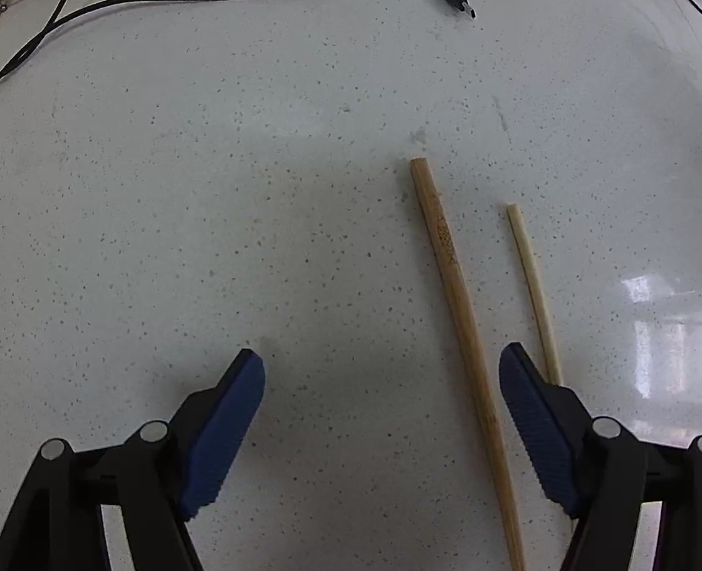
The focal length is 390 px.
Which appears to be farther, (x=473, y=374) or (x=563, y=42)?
(x=563, y=42)

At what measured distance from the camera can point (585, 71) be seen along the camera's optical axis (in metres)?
0.162

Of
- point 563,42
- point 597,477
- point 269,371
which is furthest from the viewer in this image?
point 563,42

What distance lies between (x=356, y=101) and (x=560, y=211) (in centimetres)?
10.0

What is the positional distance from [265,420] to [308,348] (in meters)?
0.031

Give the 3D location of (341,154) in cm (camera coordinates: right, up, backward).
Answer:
(-0.4, 5.1, -14.4)

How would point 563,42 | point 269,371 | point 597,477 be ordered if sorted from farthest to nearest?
point 563,42 > point 269,371 > point 597,477

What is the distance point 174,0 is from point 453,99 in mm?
159

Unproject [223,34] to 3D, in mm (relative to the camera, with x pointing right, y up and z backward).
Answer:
(-64, 117, -148)

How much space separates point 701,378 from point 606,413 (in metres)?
0.081

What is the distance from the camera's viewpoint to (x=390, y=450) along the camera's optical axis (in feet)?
0.430

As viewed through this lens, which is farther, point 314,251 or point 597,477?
point 314,251

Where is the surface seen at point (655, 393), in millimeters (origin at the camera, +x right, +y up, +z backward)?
(147, -57, -141)

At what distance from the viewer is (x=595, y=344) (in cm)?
14.2

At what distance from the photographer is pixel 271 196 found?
140 millimetres

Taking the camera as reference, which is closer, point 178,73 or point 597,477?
point 597,477

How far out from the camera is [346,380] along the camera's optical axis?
133 millimetres

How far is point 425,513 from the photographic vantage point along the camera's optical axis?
0.422 ft

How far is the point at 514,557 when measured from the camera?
0.124m

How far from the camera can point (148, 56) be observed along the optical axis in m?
0.144

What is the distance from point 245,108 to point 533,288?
138 millimetres

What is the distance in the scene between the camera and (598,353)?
0.141 m

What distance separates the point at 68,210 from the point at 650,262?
27.4 cm
